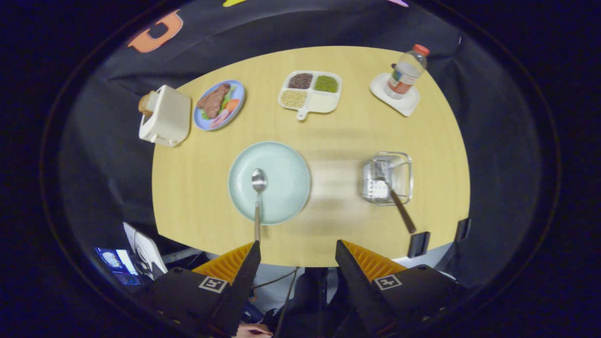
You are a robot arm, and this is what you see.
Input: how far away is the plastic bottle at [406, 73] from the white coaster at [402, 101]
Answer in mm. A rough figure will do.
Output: 130 mm
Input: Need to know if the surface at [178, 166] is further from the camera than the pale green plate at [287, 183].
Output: yes
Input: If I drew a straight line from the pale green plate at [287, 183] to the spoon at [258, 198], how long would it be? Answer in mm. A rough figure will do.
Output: 78 mm
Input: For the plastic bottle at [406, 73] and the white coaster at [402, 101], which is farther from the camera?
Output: the white coaster
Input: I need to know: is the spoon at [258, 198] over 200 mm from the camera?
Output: yes
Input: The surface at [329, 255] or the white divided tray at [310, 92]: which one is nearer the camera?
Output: the surface at [329, 255]
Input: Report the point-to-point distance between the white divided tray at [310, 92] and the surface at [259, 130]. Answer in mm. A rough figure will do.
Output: 178 mm
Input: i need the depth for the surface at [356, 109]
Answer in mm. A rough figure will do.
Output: 370 mm
